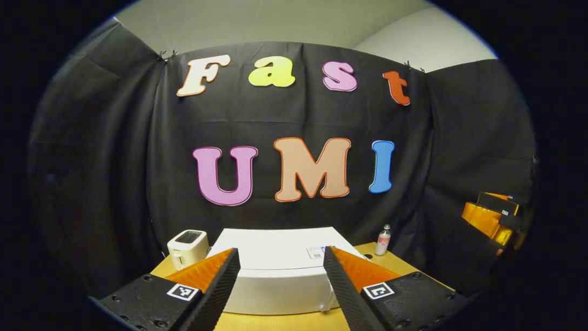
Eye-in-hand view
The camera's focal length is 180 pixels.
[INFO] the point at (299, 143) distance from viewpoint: 0.741 m.
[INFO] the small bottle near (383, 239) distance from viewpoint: 0.636 m.
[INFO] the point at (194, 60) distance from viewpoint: 0.679 m.
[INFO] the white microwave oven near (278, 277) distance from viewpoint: 0.293 m.
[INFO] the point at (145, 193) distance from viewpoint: 0.606 m.
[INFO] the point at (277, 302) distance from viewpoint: 0.293 m.
